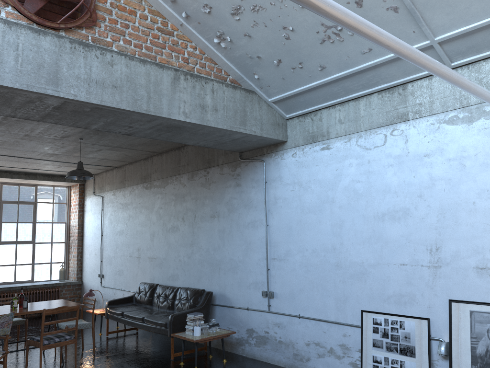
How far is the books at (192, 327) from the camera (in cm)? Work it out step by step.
Endpoints: (185, 325), (201, 327)
Actual size ≈ 26.2 cm
Size in pixels = √((201 − 185)² + (327 − 325)²) = 16 px
Focal length ≈ 420 px
Distance from the camera = focal length × actual size / size in pixels = 420 × 26.2 / 16 = 687.8 cm
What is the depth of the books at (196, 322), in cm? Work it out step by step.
Endpoints: (186, 322), (204, 321)
Actual size ≈ 28.0 cm
Size in pixels = √((204 − 186)² + (322 − 321)²) = 18 px
Distance from the camera = focal length × actual size / size in pixels = 420 × 28.0 / 18 = 653.3 cm
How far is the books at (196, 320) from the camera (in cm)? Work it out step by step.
Endpoints: (186, 319), (204, 320)
Actual size ≈ 28.8 cm
Size in pixels = √((204 − 186)² + (320 − 319)²) = 18 px
Distance from the camera = focal length × actual size / size in pixels = 420 × 28.8 / 18 = 672.0 cm
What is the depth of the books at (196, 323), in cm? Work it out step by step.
Endpoints: (186, 323), (204, 323)
Actual size ≈ 28.1 cm
Size in pixels = 204 − 186 = 18 px
Distance from the camera = focal length × actual size / size in pixels = 420 × 28.1 / 18 = 655.7 cm
